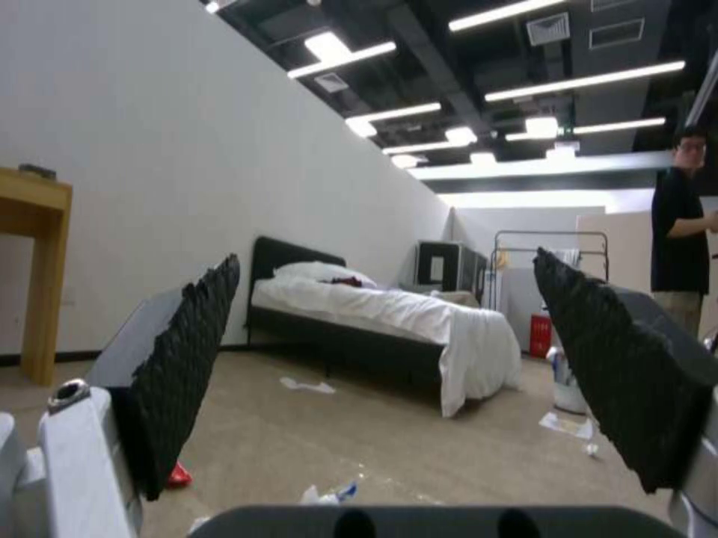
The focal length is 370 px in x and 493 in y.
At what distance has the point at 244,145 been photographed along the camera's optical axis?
128.91 inches

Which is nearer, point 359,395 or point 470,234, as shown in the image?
point 359,395

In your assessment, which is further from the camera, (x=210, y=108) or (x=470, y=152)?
(x=470, y=152)

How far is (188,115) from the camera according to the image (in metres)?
2.83

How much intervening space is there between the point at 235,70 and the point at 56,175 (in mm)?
1530

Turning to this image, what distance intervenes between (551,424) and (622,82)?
5.48 m

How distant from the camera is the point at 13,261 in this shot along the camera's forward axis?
203.6cm

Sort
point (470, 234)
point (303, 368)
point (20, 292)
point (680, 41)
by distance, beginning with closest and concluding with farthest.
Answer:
point (20, 292) < point (303, 368) < point (680, 41) < point (470, 234)

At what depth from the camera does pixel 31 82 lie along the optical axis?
2.06 metres

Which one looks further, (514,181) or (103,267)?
(514,181)

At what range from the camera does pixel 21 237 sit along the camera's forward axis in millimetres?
2058

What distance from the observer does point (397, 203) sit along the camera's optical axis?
18.204 feet

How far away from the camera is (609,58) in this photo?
5301 millimetres

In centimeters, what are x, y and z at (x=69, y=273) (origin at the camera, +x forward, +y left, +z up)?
(223.4, 181.9, -2.5)

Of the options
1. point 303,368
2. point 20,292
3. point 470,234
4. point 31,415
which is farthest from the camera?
point 470,234

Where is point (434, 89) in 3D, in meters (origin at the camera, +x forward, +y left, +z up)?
(6.914, -1.398, 2.566)

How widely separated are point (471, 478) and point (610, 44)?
5.58 m

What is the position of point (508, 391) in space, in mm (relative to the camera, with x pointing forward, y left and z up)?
(3121, -1273, -806)

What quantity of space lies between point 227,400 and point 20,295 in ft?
4.25

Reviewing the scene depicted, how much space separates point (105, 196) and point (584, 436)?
129.75 inches

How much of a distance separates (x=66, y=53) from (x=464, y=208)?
20.584 ft

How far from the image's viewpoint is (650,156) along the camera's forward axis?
7063 millimetres

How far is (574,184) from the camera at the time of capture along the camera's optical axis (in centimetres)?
766.0
